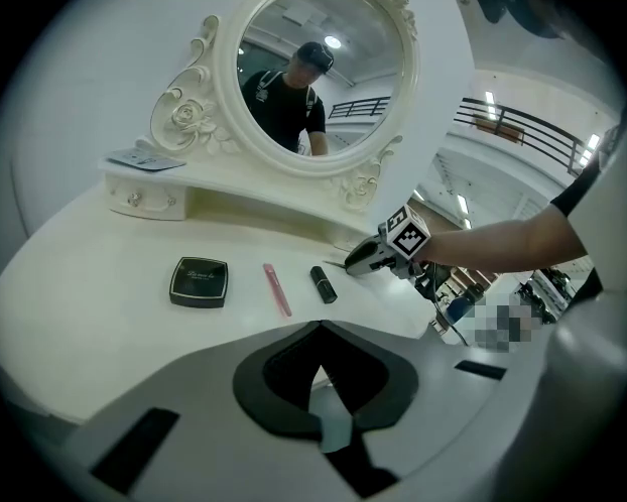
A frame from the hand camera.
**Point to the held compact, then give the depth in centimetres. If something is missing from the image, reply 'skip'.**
skip

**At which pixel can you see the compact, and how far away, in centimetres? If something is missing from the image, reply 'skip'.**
[199, 281], 15.5 centimeters

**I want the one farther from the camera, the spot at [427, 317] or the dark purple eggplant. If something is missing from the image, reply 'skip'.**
skip

